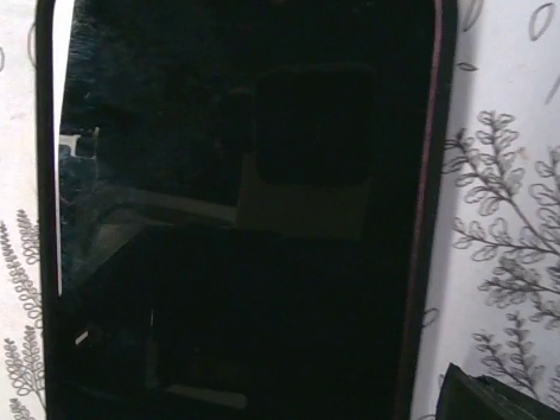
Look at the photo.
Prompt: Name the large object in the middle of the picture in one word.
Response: Phone

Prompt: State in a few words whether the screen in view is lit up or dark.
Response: Dark, showing only reflections

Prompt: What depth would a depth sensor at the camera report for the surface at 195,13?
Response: 9.8 centimeters

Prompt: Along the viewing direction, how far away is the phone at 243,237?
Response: 10.7 centimeters

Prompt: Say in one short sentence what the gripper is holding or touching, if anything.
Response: The gripper doesn't appear to be holding anything.

